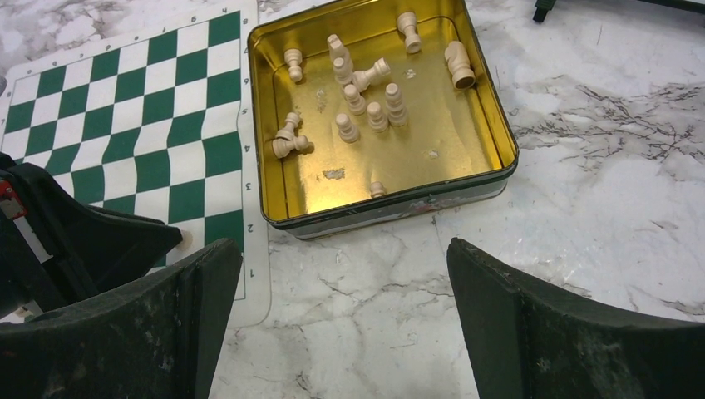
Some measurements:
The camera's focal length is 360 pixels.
<question>The pawn seen at (377, 120) is on the left or the right of the end effector?</question>
<answer>right</answer>
<question>I need to line up with the gold tin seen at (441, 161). How far sideways? In mm, please.</question>
<answer>right: 72 millimeters</answer>
<question>Identify whether the board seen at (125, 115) is left or right of the gripper in the image.</question>
<answer>left</answer>
<question>Find the distance between the gold tin and the camera. In mm, please.</question>
<answer>about 277 millimeters</answer>
<question>How far must the jaws travel forward to reach the level of the board? In mm, please.</question>
<answer>about 226 millimeters</answer>
